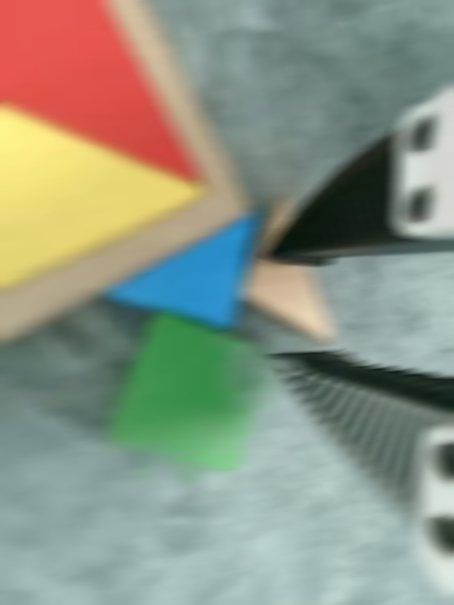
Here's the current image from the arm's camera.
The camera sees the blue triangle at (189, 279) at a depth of 10.7 cm.
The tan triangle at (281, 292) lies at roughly 11.8 cm from the camera.
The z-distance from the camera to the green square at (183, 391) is 10.5 cm.
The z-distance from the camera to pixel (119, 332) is 11.5 cm.
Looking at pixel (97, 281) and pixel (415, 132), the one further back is pixel (97, 281).
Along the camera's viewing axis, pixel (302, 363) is 10.9 cm out.
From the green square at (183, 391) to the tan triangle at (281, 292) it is 3.8 cm.
